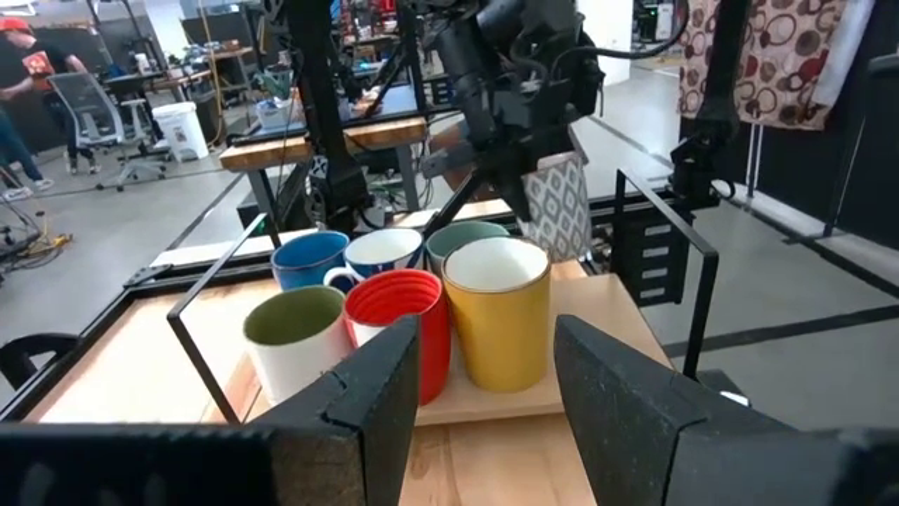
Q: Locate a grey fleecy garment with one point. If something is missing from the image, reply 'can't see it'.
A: can't see it
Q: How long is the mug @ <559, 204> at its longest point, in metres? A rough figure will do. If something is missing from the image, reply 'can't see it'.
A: 0.11
